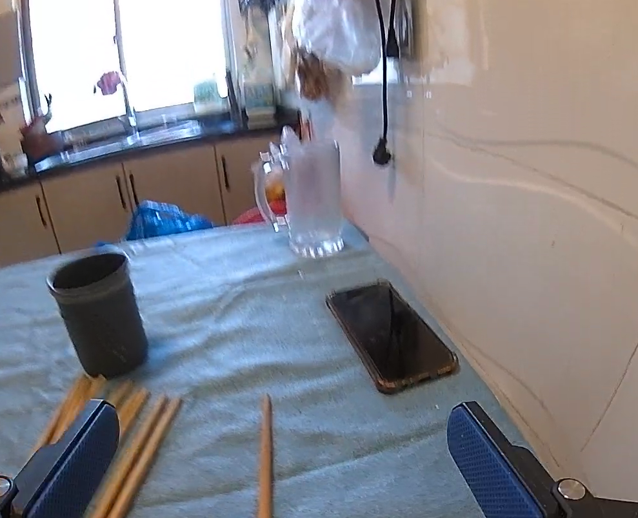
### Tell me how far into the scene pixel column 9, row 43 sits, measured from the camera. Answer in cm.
138.6 cm

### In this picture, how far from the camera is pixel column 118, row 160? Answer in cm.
136.3 cm

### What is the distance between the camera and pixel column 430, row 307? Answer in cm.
69.0 cm

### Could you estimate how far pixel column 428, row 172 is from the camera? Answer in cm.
62.9 cm

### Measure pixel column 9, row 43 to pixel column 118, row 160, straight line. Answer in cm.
115.5 cm

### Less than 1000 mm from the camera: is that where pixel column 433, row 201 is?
Yep

